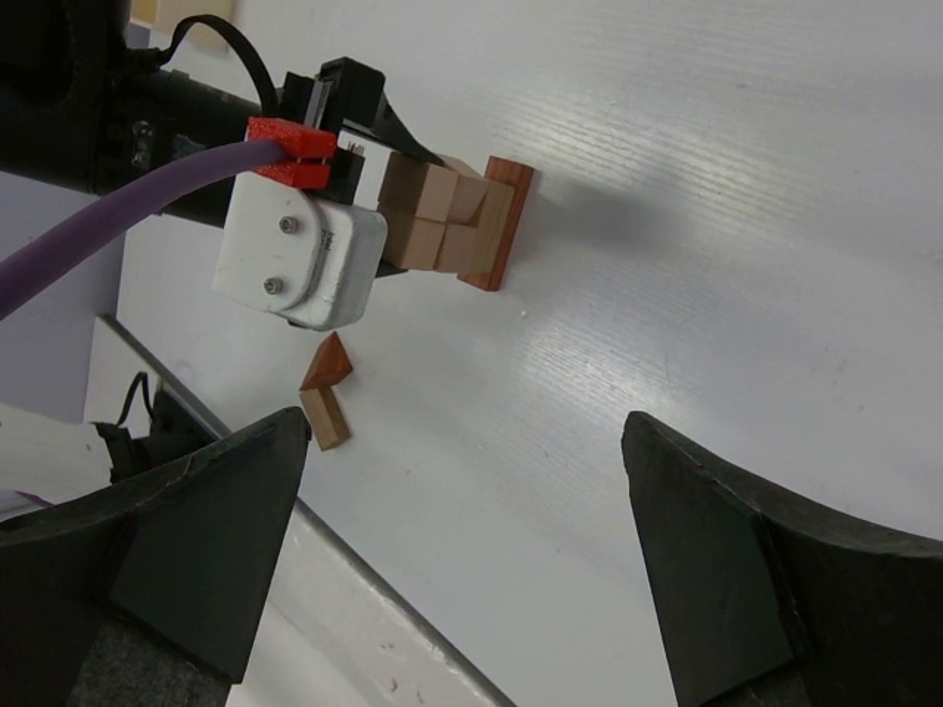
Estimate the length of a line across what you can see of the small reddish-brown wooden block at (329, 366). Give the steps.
Actual size ~ 3.2 cm
Opposite edges: (314, 359), (348, 374)
Apparent size = sqrt((348 - 314)**2 + (374 - 359)**2) = 37 px
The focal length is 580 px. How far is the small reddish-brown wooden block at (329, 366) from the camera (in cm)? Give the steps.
Depth = focal length * actual size / apparent size = 580 * 3.2 / 37 = 50.2 cm
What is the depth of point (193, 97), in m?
0.228
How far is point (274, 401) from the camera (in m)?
0.592
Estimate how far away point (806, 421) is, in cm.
30.9
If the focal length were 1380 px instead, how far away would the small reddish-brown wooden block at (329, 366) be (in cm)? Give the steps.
Depth = focal length * actual size / apparent size = 1380 * 3.2 / 37 = 119.4 cm
